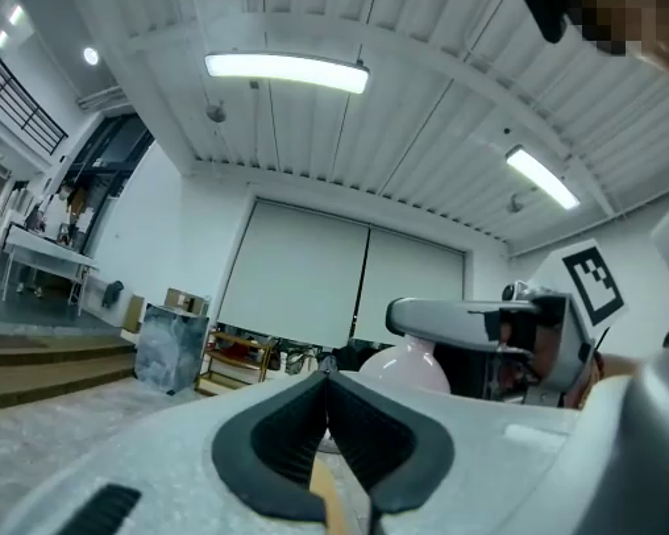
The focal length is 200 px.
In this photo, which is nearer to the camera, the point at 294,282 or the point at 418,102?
the point at 418,102

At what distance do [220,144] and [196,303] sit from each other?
2.121 m

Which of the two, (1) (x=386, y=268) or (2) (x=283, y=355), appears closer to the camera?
(2) (x=283, y=355)

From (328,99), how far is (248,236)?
77.56 inches

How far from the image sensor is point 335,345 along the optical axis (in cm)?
247.6

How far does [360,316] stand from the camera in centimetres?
261.8

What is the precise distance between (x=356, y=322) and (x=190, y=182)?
324.9 centimetres

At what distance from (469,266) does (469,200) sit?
1128mm

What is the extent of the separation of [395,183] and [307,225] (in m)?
1.357

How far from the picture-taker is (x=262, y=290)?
247.4cm

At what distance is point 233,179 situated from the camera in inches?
101.54

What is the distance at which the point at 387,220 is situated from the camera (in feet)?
9.112

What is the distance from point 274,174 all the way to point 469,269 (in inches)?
134.09

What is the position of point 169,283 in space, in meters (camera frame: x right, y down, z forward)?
(-2.151, 0.212, 2.098)

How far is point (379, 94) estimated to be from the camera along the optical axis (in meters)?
1.365

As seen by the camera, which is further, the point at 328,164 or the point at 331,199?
the point at 331,199

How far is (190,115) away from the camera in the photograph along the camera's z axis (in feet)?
5.512

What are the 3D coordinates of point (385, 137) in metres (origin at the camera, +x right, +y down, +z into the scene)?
(0.535, -1.346, 1.817)

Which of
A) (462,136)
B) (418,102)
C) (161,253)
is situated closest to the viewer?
(418,102)

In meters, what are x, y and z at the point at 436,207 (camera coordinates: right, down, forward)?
(1.538, -0.902, 2.744)

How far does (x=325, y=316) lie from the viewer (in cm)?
254.4

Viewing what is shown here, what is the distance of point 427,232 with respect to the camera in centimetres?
283.5

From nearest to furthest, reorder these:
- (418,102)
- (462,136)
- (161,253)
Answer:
(418,102)
(462,136)
(161,253)
